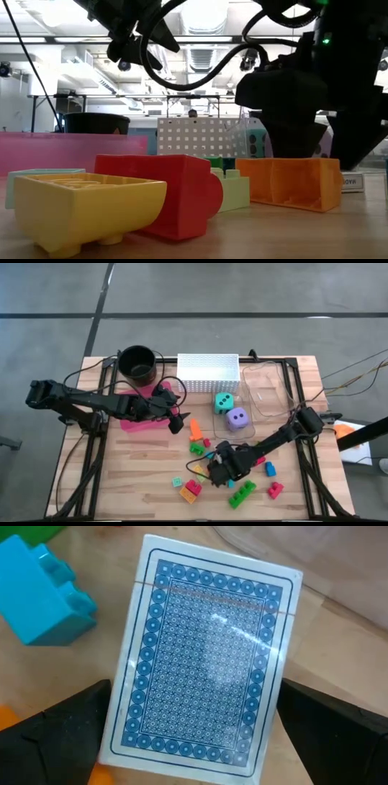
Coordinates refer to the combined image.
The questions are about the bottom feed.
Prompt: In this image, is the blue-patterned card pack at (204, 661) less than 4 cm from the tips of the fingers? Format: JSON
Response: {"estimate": true}

